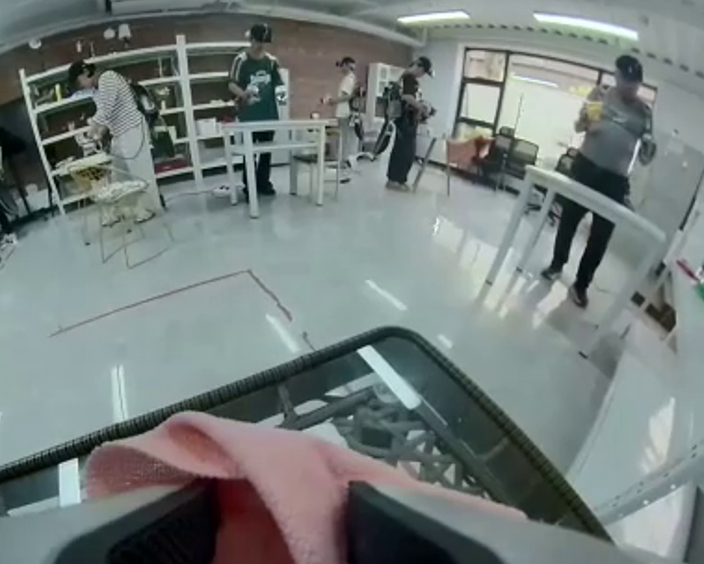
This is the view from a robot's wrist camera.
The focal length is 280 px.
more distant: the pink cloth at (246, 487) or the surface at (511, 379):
surface at (511, 379)
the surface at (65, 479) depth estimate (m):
0.11
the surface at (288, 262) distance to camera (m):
1.80
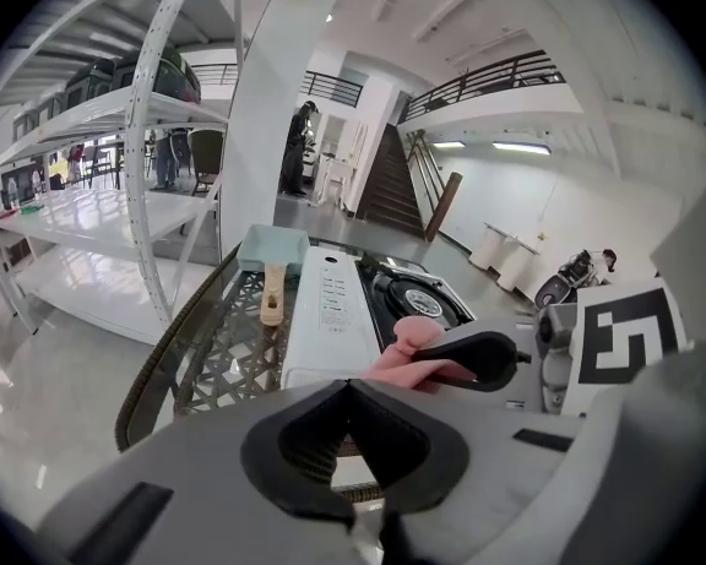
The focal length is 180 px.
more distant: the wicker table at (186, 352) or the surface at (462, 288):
surface at (462, 288)
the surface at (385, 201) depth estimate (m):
3.25
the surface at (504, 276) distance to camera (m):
2.52
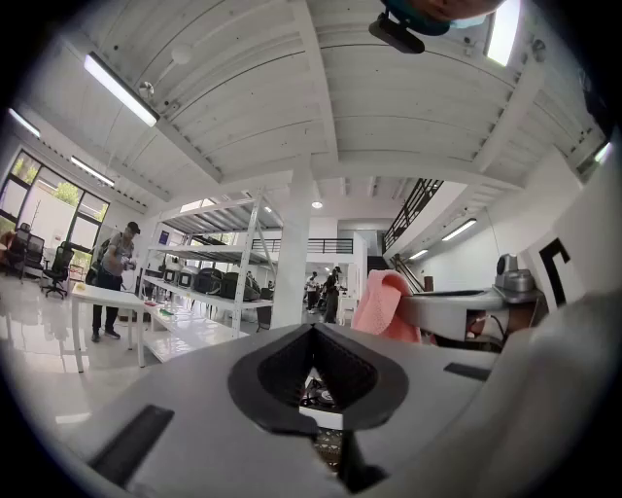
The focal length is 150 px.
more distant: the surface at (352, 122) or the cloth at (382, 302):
surface at (352, 122)
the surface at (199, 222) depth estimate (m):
1.63
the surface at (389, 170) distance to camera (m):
1.58
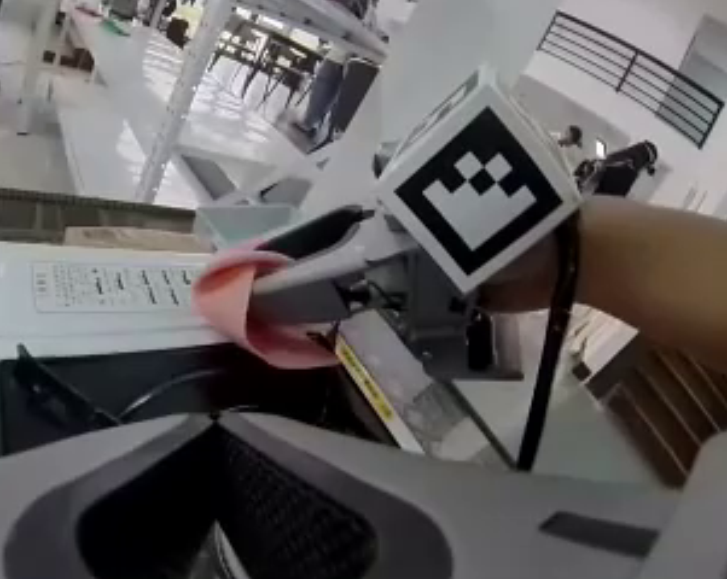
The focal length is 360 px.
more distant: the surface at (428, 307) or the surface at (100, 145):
surface at (100, 145)
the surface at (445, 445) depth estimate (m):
0.45
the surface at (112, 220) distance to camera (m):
0.34
